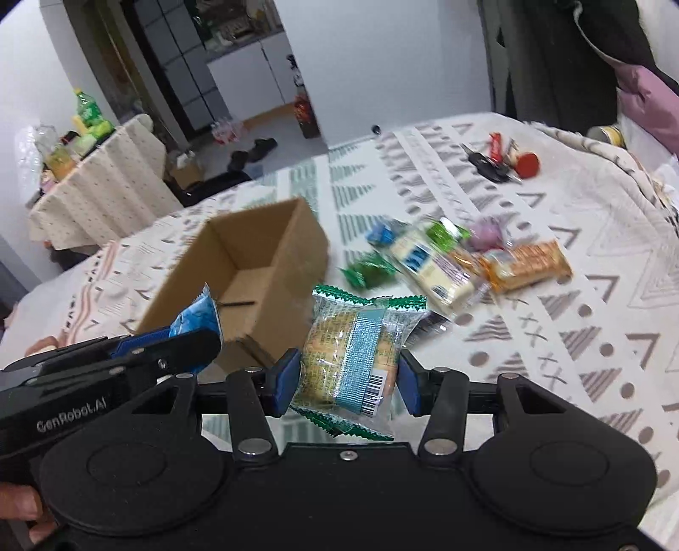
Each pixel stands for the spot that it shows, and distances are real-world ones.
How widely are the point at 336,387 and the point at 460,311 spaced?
21.4 centimetres

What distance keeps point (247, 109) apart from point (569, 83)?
2.585m

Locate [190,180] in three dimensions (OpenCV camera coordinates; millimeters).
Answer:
(-1058, -666, 1881)

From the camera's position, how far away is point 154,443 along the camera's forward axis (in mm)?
50

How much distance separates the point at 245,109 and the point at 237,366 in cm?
274.8

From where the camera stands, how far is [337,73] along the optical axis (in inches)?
49.52

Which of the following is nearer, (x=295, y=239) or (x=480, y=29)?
(x=295, y=239)

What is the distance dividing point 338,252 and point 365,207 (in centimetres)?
9.8

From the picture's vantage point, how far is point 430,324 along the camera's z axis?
282 mm

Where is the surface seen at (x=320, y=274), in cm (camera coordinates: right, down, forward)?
(-3.1, -0.5, 36.4)

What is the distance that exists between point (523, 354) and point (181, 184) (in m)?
2.196

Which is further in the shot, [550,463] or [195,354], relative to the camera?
[195,354]

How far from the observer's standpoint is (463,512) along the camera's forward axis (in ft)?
0.127

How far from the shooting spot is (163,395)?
0.074m

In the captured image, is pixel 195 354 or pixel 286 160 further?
pixel 286 160

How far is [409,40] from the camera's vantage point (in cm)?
114.6

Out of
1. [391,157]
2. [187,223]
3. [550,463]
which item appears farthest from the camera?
[187,223]

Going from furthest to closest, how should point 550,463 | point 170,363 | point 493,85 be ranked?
1. point 493,85
2. point 170,363
3. point 550,463

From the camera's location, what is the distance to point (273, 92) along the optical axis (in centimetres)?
230.3

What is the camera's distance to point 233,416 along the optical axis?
6.7cm

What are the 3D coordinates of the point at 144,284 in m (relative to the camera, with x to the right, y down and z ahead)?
(-0.398, 0.011, 0.532)

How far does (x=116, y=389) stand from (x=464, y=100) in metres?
1.757

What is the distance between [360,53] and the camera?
1.191m
